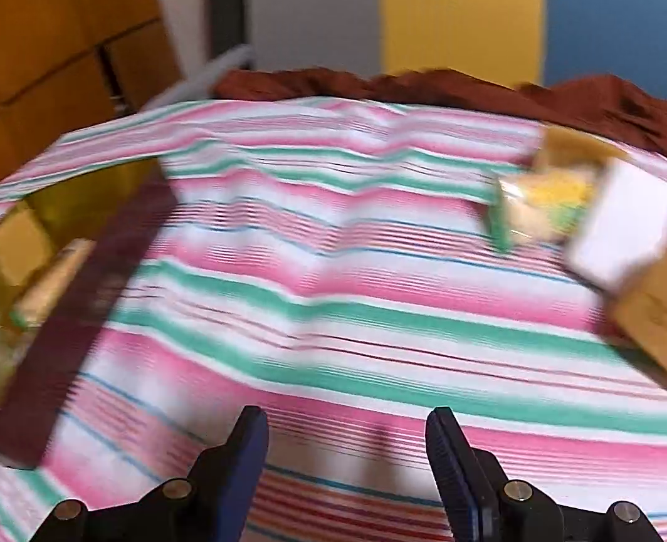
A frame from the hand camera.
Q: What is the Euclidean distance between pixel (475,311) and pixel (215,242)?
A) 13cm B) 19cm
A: B
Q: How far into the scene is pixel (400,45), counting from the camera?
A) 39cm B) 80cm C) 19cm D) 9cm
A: B
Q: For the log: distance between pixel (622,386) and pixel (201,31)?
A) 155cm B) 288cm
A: A
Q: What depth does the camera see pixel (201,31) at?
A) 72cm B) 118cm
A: B
